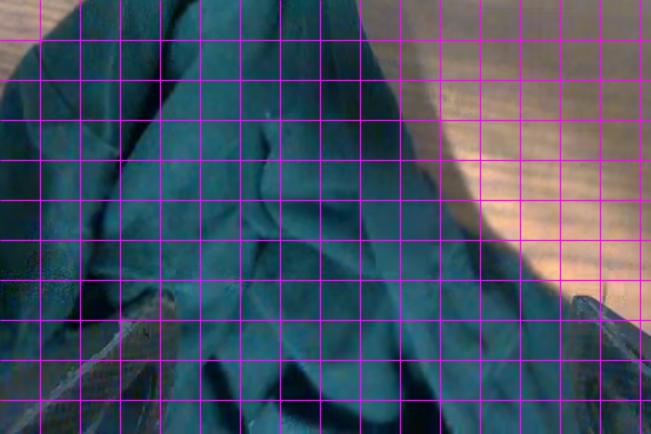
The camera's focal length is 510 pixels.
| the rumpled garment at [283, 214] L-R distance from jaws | left: 3.3 centimetres |
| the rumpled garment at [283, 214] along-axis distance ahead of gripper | 9.1 centimetres |
